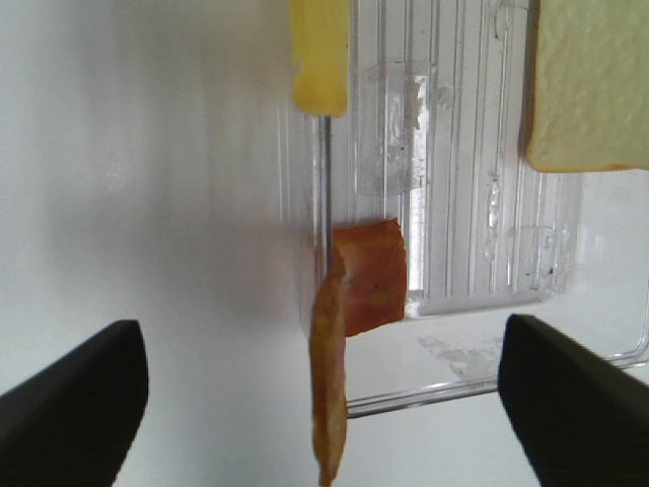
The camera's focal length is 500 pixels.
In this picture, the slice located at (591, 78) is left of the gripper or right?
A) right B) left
A)
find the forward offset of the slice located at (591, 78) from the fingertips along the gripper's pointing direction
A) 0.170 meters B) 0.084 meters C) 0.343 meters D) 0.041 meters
B)
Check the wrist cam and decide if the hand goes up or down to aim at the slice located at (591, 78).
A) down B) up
B)
